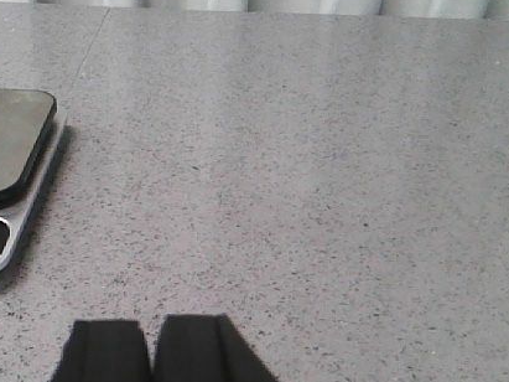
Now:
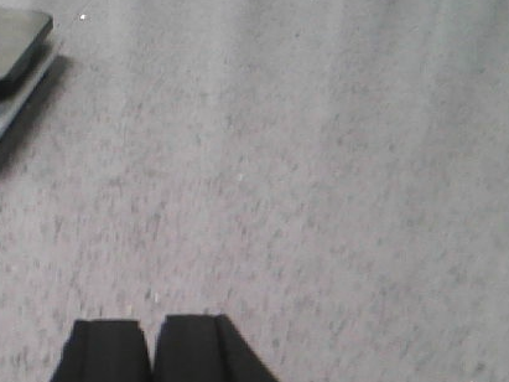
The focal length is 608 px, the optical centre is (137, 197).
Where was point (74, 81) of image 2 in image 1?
[78, 157]
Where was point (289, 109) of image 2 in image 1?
[275, 183]
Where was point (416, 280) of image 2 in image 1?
[380, 380]
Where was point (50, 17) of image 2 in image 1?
[54, 98]
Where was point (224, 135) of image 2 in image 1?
[216, 218]
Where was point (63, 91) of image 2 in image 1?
[69, 171]
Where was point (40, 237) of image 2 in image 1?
[57, 347]
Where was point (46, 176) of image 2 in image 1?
[59, 277]
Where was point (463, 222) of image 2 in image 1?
[425, 311]
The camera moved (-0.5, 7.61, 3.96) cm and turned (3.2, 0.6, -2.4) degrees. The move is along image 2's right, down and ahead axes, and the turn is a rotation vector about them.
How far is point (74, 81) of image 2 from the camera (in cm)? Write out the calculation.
Match in image 1: (78, 157)
Lens distortion: small
Corrected for the turn = (78, 157) rotated by (-3.2, -0.6, 2.4) degrees = (73, 188)
Disparity in y = 188 − 81 = 107 px
Pixels from centre = 188 − 197 = -9 px
Depth = (focal length × move down − pixels from centre × move ahead) / disparity = (608 × 7.61 − (-9) × 3.96) / 107 = (4626.88 − (-35.64)) / 107 = 4662.52 / 107 = 43.6 cm
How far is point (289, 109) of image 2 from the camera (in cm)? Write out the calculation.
Match in image 1: (275, 183)
Lens distortion: small
Corrected for the turn = (275, 183) rotated by (-3.2, -0.6, 2.4) degrees = (268, 223)
Disparity in y = 223 − 109 = 114 px
Pixels from centre = 223 − 197 = 26 px
Depth = (focal length × move down − pixels from centre × move ahead) / disparity = (608 × 7.61 − 26 × 3.96) / 114 = (4626.88 − 102.96) / 114 = 4523.92 / 114 = 39.7 cm
